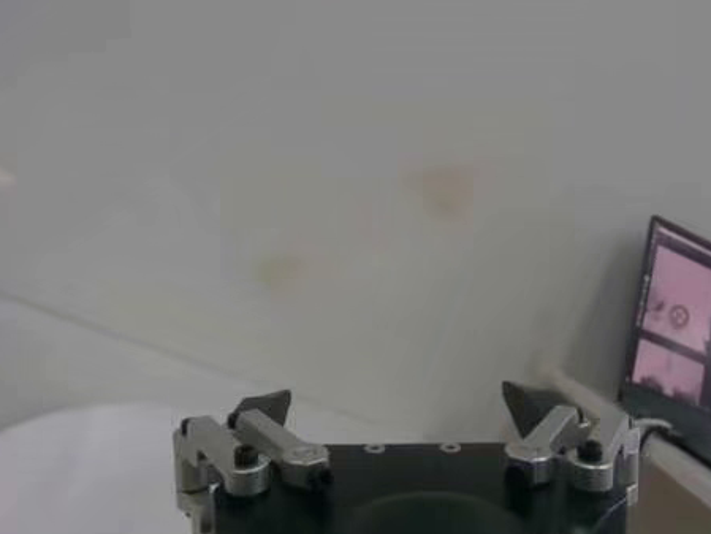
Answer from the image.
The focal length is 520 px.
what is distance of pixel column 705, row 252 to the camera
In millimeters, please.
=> 703
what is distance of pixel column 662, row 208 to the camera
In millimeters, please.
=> 732
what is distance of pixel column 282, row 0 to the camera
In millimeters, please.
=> 637
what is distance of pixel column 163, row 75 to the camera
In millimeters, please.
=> 636
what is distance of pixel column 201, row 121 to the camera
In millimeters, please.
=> 642
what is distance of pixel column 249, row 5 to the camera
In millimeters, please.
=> 640
